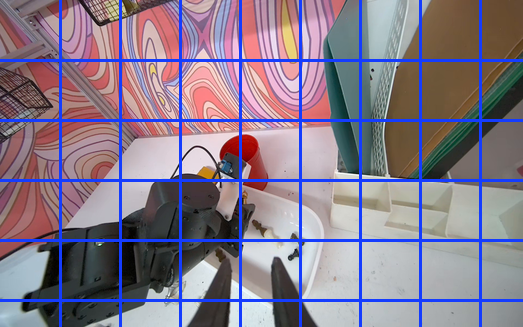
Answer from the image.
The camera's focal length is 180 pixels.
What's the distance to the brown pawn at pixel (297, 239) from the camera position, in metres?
0.370
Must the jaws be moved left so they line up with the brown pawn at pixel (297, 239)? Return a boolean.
false
